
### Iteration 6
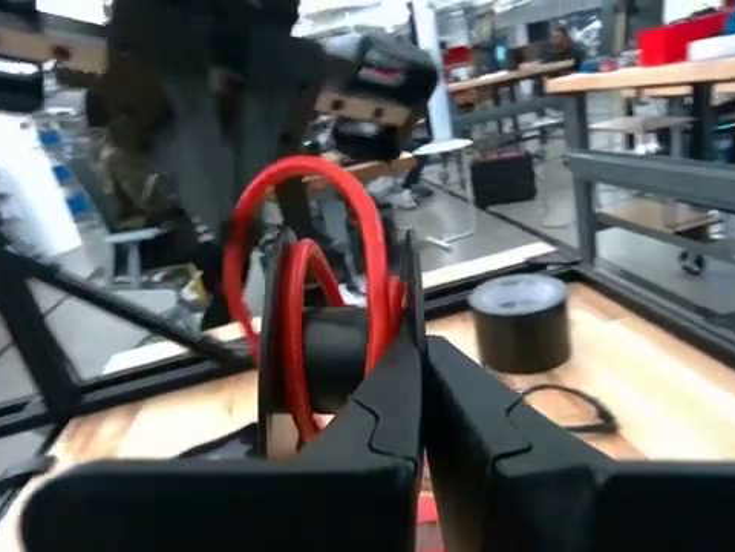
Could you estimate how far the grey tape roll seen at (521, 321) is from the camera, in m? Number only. 0.508
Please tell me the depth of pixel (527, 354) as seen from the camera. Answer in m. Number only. 0.520
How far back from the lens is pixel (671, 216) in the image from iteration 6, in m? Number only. 1.731
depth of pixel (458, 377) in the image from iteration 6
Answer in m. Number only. 0.082

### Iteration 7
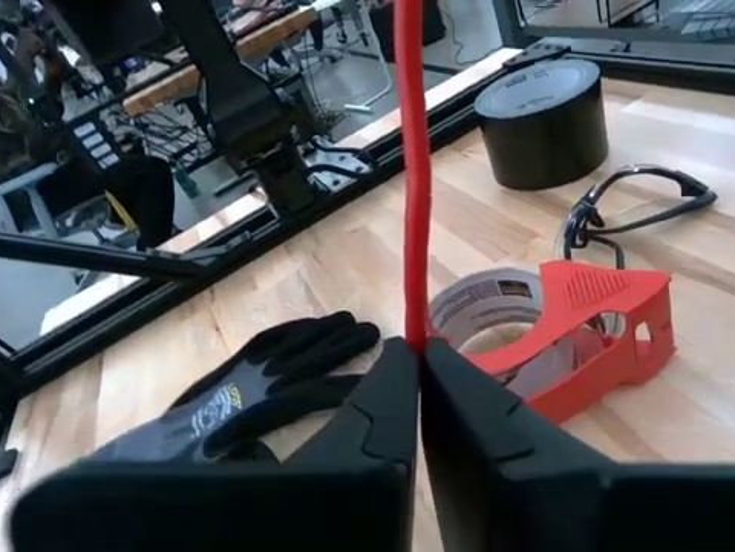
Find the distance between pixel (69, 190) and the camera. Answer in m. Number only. 2.249
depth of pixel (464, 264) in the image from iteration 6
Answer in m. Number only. 0.845
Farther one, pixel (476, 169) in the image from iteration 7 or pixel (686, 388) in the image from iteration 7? pixel (476, 169) in the image from iteration 7
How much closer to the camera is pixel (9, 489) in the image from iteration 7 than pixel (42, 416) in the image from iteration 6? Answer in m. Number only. 0.234
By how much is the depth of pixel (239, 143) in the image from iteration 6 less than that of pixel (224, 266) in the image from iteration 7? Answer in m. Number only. 0.374
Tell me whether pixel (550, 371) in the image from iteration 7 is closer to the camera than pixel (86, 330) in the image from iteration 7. Yep
